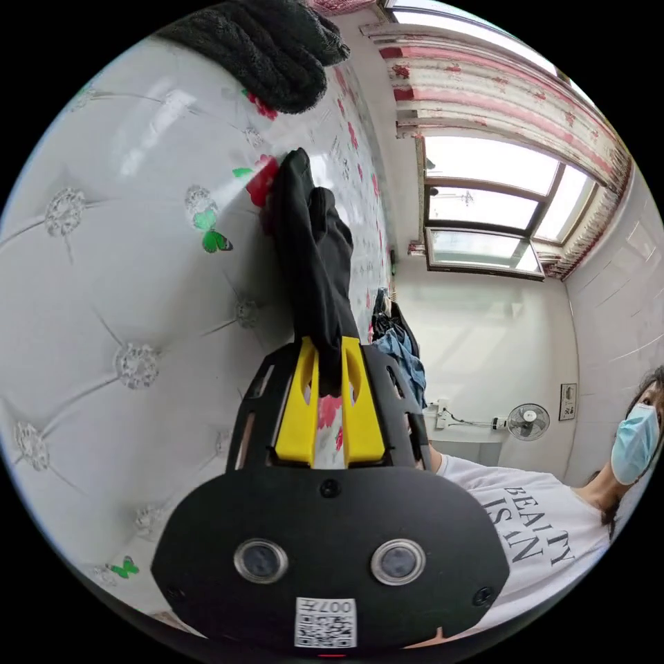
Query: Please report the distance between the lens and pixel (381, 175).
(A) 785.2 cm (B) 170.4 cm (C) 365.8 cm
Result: B
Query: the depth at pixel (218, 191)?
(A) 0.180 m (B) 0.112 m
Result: A
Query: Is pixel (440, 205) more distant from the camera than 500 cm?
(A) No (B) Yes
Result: A
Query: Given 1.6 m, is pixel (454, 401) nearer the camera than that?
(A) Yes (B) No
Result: B
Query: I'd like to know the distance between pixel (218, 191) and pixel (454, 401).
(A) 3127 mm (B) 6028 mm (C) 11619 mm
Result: A
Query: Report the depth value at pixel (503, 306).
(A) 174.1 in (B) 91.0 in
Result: B
